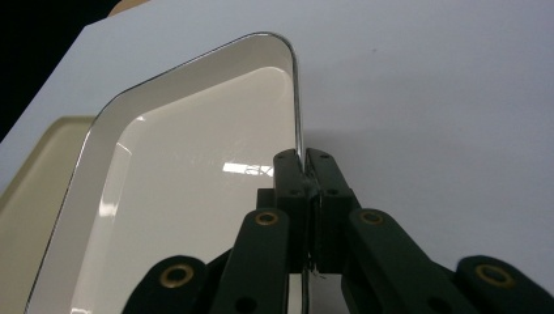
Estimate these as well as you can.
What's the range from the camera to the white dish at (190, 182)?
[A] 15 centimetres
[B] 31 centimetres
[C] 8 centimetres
[A]
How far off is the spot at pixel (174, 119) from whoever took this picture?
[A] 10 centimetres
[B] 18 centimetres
[B]
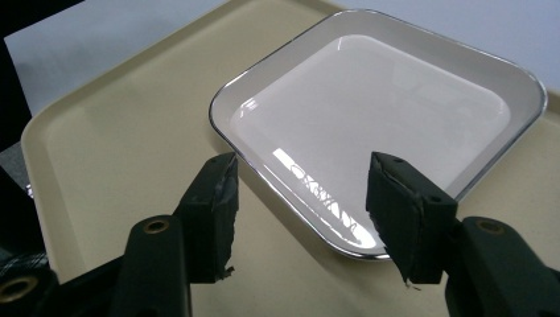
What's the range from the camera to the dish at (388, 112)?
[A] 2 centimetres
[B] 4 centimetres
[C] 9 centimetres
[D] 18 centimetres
[D]
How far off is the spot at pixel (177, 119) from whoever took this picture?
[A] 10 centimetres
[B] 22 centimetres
[B]
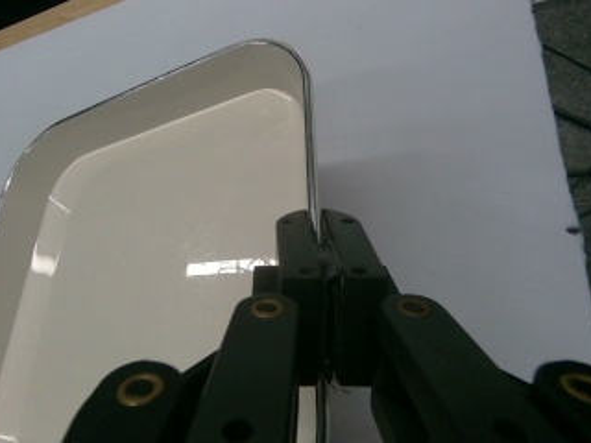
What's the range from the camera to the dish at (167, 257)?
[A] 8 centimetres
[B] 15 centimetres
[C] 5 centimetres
[B]
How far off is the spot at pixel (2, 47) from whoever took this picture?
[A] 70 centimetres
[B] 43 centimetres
[B]
